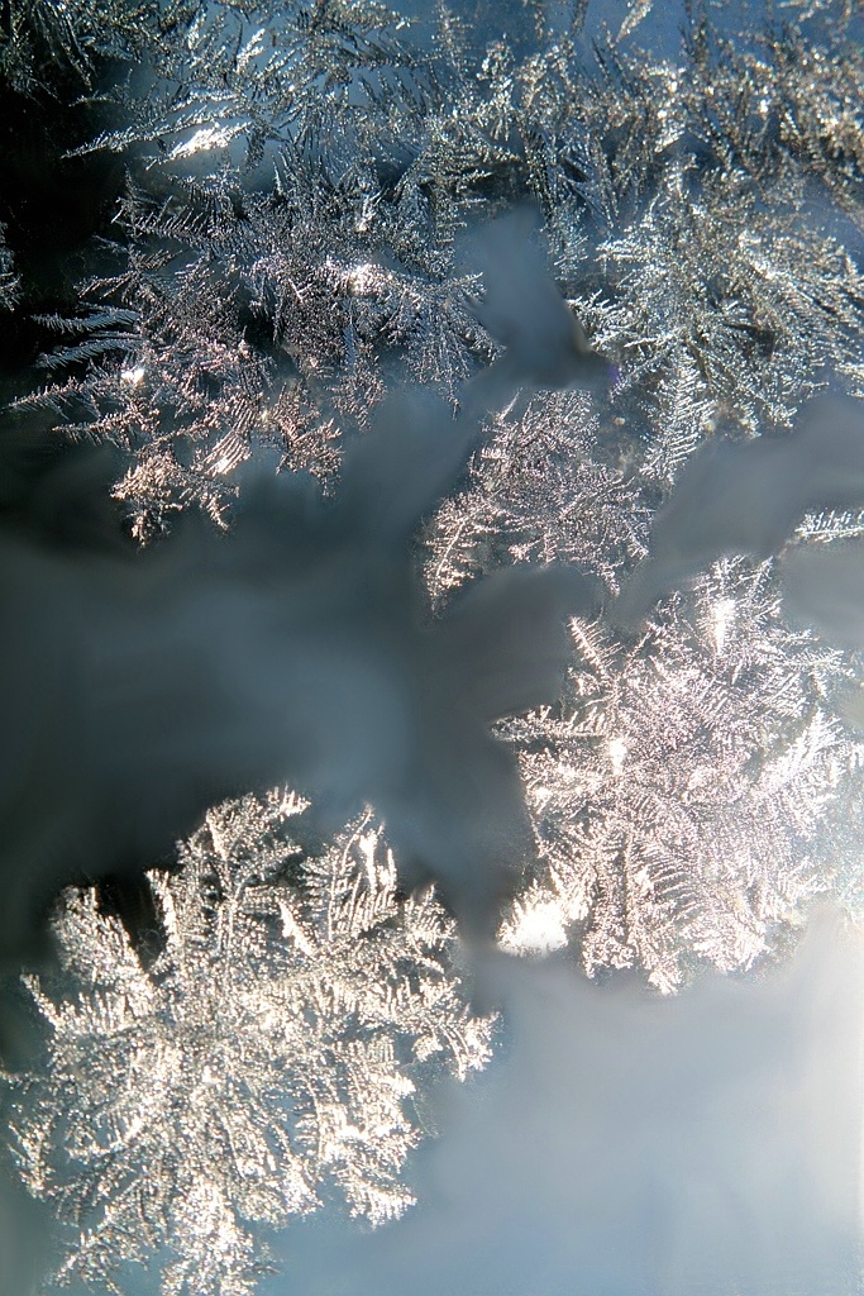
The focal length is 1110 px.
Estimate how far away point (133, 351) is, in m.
0.099
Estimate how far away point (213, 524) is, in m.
0.100
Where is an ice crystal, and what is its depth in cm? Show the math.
Pixel: (536, 500)
Edges: (428, 560), (614, 467)
Apparent size = √((614 − 428)² + (560 − 467)²) = 208 px
Physical size ≈ 1.9 cm
Depth = focal length × physical size / apparent size = 1110 × 1.9 / 208 = 10.1 cm
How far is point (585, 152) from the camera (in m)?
0.101
